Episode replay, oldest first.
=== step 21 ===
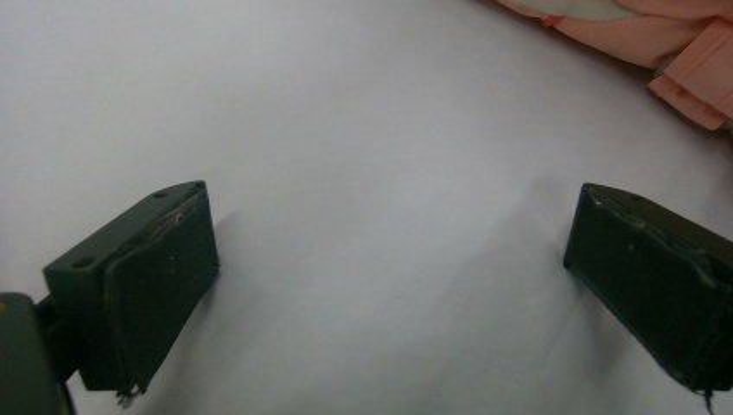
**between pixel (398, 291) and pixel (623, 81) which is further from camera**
pixel (623, 81)

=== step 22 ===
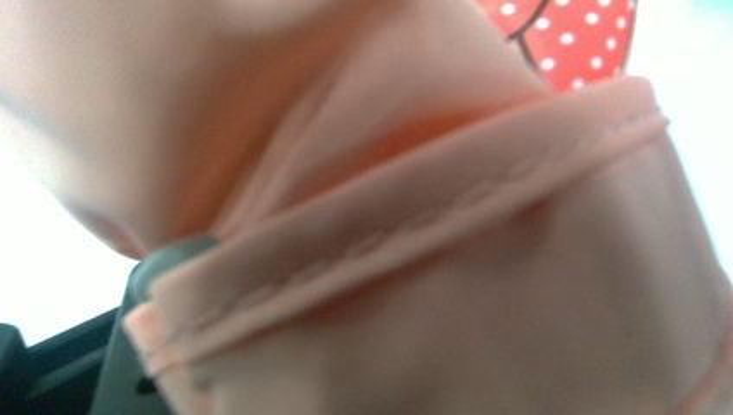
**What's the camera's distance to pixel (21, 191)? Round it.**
approximately 4 inches

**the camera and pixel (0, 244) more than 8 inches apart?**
no

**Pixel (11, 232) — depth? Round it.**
approximately 4 inches

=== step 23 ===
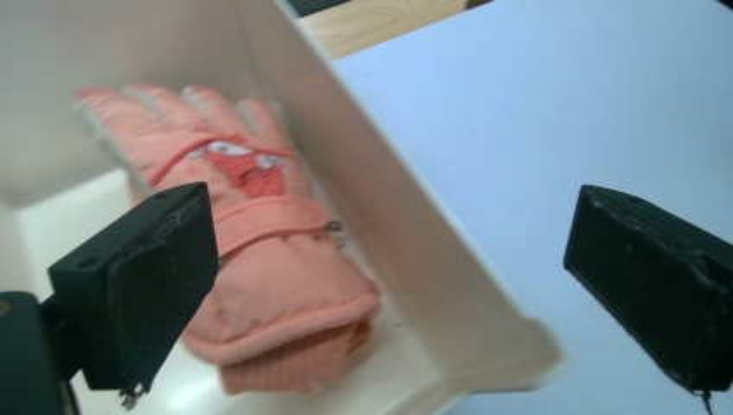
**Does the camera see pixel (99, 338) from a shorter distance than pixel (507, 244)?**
yes

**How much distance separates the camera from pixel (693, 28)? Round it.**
approximately 16 inches

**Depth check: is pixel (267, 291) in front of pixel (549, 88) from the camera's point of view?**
yes

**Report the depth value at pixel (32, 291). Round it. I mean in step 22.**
approximately 4 inches

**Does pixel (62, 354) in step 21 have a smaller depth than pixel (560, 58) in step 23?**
yes

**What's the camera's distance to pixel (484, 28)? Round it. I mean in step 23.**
approximately 15 inches

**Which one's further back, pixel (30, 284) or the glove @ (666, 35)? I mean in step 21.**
the glove @ (666, 35)

